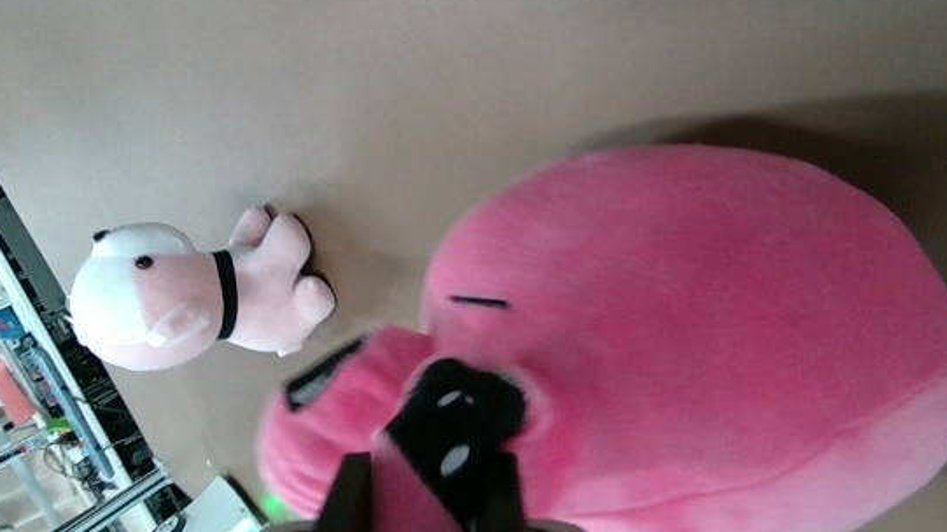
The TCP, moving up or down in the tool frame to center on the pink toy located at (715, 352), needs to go 30 millimetres up.
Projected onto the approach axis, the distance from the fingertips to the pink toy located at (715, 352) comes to 13 millimetres.
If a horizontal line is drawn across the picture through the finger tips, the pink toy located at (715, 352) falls above it.
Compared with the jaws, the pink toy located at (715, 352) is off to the right.
